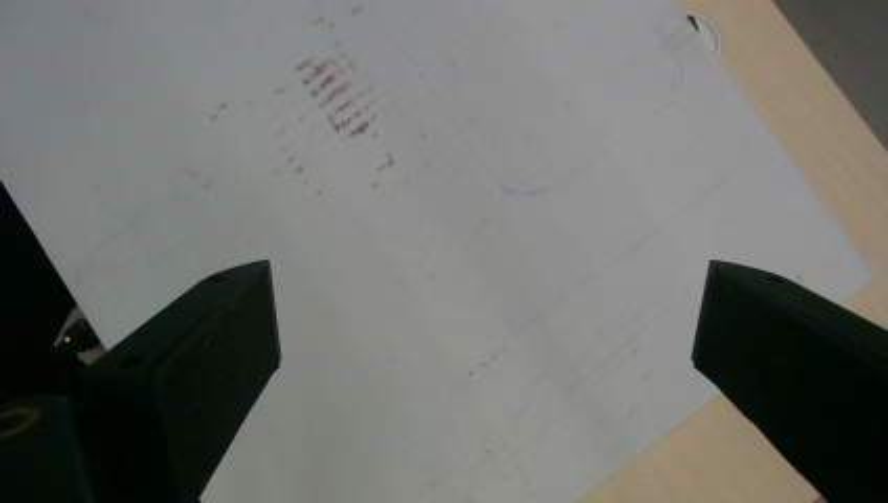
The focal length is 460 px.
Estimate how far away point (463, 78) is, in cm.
34.9
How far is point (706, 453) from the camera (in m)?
0.34
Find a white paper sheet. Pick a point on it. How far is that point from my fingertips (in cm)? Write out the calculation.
Where the fingertips would meet: at (479, 277), depth ≈ 11.2 cm
White paper sheet: at (440, 260), depth ≈ 33.7 cm
Ahead = object depth − fingertip depth = 33.7 − 11.2 = 22.5 cm
Right of the fingertips ≈ -1.1 cm
Down from the fingertips ≈ 0.1 cm
Total distance = √(ahead² + right² + down²) = √(22.5² + (-1.1)² + 0.1²) = 22.5 cm
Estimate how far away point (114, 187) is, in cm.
33.4
